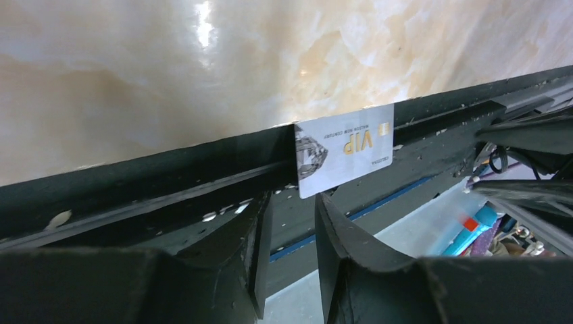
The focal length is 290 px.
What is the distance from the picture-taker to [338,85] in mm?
134

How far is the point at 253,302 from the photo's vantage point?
0.276ft

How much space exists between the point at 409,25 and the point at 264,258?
125 millimetres

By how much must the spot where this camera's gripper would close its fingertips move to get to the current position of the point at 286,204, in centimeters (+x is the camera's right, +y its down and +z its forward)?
(-0.3, 0.5, 1.8)

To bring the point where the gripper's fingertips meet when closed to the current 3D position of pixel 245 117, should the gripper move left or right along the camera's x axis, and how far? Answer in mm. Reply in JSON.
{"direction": "left", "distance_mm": 18}

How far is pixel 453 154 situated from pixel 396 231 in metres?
0.112

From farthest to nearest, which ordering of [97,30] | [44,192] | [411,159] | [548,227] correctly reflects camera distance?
[548,227]
[411,159]
[44,192]
[97,30]

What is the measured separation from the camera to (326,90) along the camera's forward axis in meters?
0.131

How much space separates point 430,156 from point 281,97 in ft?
0.661

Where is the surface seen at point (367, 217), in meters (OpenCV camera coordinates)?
(0.065, 0.047, 0.251)

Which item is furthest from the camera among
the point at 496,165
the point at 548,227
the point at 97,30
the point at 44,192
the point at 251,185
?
the point at 548,227

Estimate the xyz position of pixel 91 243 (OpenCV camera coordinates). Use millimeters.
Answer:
(-78, 32, 112)

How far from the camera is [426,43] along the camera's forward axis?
0.156m

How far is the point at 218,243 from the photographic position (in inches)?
3.19

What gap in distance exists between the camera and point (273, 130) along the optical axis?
0.154 metres

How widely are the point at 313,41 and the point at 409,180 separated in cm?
20.4

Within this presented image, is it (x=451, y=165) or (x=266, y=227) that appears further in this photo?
(x=451, y=165)

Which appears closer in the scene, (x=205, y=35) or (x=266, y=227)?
(x=205, y=35)

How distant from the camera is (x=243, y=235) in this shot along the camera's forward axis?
87 mm

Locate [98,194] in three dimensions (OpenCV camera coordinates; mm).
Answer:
(-76, 13, 115)

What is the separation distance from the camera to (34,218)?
0.105 m

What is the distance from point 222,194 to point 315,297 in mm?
217

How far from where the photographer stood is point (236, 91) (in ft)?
0.341

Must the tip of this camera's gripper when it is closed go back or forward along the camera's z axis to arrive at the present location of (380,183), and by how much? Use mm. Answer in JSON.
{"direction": "forward", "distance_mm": 87}

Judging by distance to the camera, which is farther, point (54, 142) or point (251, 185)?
point (251, 185)

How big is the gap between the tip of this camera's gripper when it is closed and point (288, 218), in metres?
0.033

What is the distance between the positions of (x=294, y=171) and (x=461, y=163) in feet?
0.842
